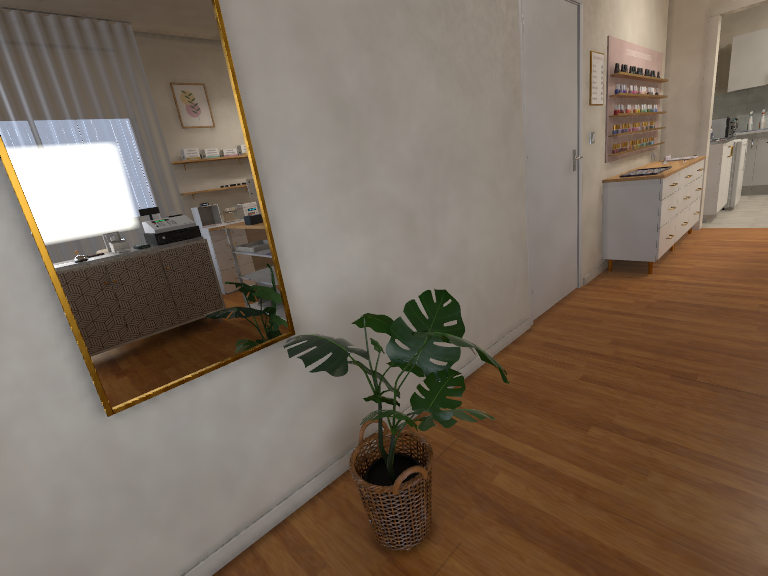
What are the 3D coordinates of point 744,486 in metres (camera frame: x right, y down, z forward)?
(1.168, 0.643, 1.249)

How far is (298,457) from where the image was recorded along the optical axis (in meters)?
1.412

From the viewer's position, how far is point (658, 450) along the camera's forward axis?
144.0 cm

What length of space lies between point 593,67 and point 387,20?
2090mm

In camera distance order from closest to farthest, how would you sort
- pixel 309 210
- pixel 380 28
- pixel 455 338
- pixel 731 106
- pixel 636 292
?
pixel 455 338
pixel 309 210
pixel 380 28
pixel 636 292
pixel 731 106

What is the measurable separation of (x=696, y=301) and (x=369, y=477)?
8.464 feet

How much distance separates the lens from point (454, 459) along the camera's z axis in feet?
5.069

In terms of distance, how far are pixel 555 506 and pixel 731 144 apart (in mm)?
5530

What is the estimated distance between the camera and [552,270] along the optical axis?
2.777 metres

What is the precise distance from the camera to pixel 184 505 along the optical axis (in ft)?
3.766

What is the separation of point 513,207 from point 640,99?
2.483 m

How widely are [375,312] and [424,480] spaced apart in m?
0.668

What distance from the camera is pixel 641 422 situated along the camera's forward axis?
5.218ft

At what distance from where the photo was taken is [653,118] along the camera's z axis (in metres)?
3.971

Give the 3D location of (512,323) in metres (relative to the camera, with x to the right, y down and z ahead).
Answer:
(0.807, 0.223, 2.421)

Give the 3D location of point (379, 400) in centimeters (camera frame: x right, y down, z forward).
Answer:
(-1.3, 33.6, 115.3)

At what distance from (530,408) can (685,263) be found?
8.507 feet

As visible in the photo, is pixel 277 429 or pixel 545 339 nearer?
pixel 277 429

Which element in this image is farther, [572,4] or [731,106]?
[731,106]

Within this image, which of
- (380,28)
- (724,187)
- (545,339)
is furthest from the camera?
(724,187)

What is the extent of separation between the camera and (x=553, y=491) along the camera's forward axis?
133.6cm

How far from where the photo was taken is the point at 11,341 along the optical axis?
84.8 centimetres

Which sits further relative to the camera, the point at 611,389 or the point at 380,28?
the point at 611,389
